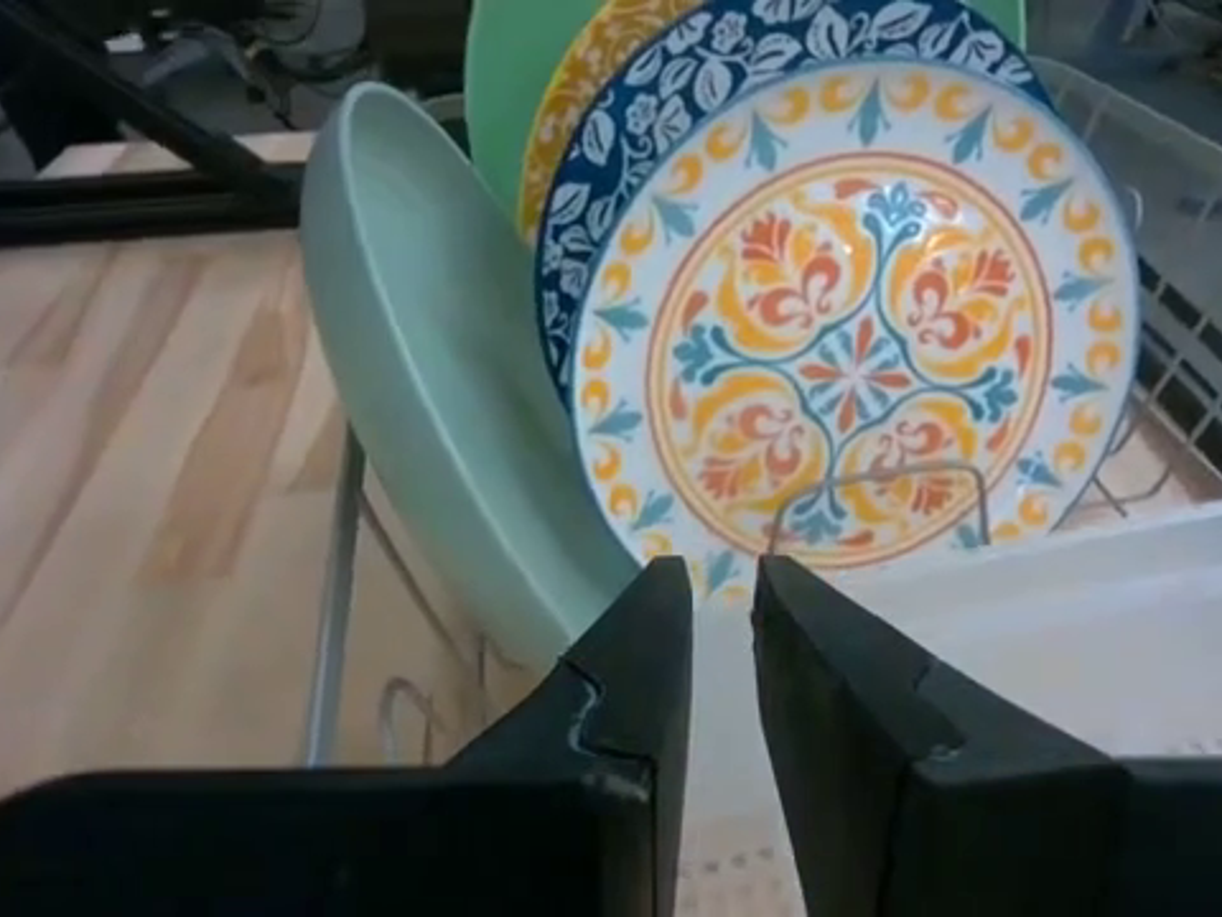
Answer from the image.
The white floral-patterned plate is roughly 136 millimeters across.
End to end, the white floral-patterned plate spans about 192 millimeters.
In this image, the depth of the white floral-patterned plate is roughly 285 millimeters.
